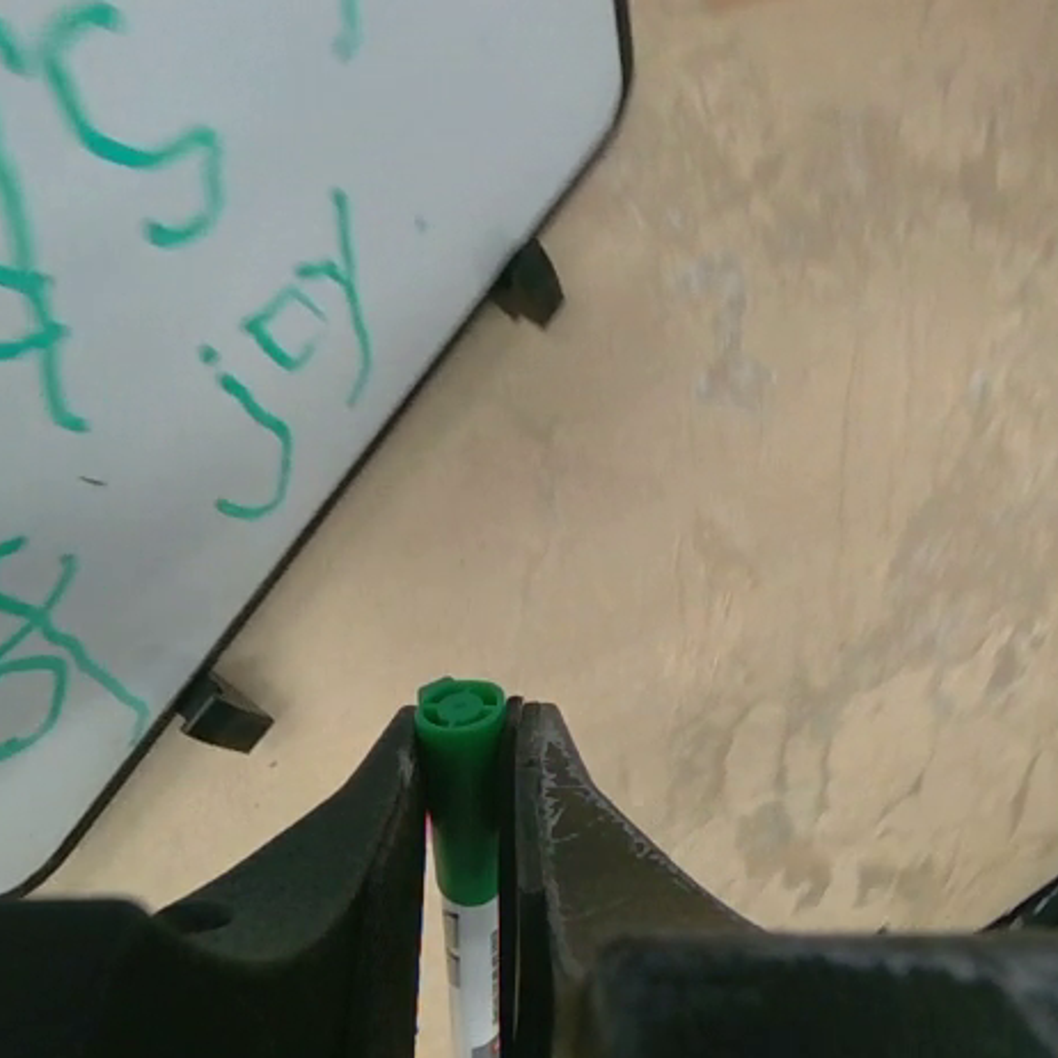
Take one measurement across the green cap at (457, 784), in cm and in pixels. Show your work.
True size ≈ 3.3 cm
Endpoints: (453, 903), (461, 681)
Apparent size = √((461 − 453)² + (903 − 681)²) = 222 px
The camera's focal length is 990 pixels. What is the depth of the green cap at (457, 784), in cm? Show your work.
Distance from the camera = focal length × true size / apparent size = 990 × 3.3 / 222 = 14.7 cm
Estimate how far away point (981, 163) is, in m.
0.39
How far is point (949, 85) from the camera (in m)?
0.38
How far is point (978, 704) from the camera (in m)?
0.40
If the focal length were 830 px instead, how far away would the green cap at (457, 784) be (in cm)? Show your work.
Distance from the camera = focal length × true size / apparent size = 830 × 3.3 / 222 = 12.3 cm
